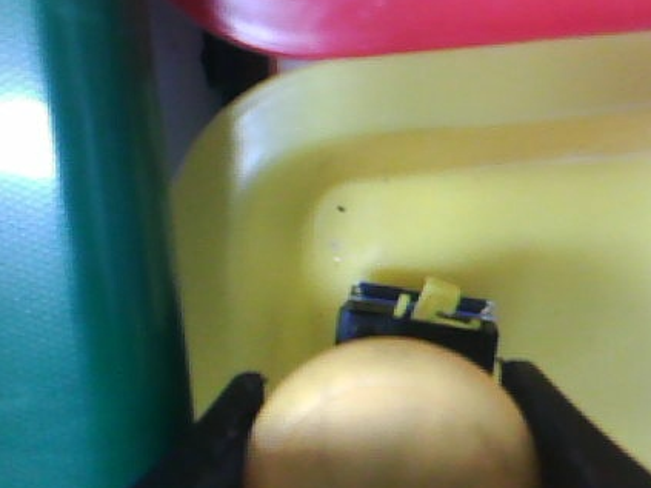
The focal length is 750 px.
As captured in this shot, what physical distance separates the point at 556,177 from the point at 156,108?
9.4 centimetres

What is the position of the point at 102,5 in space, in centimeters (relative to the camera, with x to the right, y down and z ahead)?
(-3.1, -3.3, 10.8)

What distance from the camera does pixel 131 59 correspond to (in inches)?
4.45

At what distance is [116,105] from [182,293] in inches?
1.65

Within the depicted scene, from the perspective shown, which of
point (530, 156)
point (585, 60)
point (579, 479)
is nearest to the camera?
point (579, 479)

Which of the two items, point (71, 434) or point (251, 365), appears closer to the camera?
point (71, 434)

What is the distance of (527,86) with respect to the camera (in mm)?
138

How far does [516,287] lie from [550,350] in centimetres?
1.7

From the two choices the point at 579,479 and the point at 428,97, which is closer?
the point at 579,479

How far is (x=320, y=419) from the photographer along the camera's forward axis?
9.4cm

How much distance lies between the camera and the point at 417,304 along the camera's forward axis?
0.13 metres

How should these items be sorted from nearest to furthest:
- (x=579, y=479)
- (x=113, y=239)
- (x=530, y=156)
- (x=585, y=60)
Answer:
(x=579, y=479) → (x=113, y=239) → (x=585, y=60) → (x=530, y=156)

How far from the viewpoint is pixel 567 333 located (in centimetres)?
17.5

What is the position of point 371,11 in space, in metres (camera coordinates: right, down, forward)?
(0.009, -0.044, 0.140)

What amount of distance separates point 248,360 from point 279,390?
0.180 feet

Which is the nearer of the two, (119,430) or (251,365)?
(119,430)

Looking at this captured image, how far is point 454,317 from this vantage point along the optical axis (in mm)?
127

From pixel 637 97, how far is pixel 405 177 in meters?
0.06

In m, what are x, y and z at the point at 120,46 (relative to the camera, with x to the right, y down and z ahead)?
(-0.029, -0.028, 0.111)

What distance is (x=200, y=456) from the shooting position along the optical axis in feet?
0.30

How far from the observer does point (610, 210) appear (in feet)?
0.56

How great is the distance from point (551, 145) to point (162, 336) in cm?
9.5

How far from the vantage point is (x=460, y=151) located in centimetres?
16.5
